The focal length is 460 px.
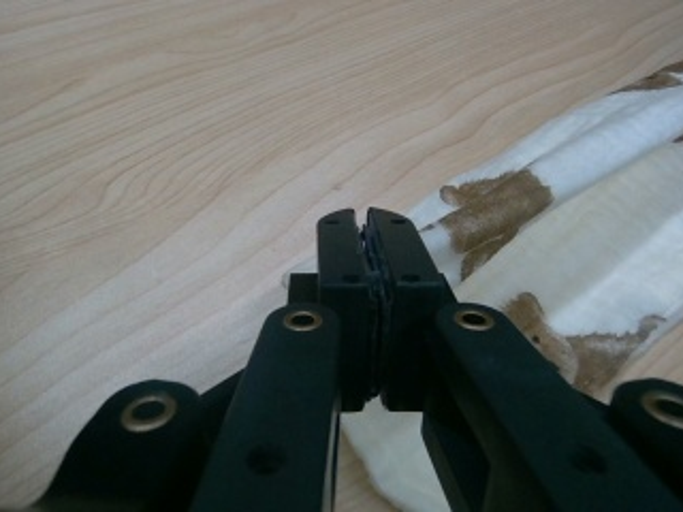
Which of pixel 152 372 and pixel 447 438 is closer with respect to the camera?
pixel 447 438

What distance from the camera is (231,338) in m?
0.155

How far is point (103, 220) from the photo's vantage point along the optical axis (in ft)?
0.579

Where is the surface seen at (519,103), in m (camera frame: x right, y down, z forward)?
(0.091, -0.078, 0.238)

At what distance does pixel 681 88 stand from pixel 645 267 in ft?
0.391

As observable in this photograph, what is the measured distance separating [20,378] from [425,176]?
16.8 cm

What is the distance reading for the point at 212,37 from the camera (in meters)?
0.247

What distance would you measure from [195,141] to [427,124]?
4.28 inches

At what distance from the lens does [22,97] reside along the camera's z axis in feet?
0.690

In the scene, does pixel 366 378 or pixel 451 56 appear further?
pixel 451 56

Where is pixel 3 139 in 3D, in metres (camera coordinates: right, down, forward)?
(-0.146, -0.050, 0.195)

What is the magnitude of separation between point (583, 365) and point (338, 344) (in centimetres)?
12.5

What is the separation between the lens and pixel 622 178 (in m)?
0.214

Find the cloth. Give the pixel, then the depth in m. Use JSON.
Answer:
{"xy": [624, 214], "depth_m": 0.202}

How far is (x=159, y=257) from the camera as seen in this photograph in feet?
0.558

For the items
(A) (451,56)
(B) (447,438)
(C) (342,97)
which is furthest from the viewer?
(A) (451,56)

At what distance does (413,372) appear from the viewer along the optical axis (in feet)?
0.283

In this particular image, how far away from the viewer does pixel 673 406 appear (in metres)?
0.061
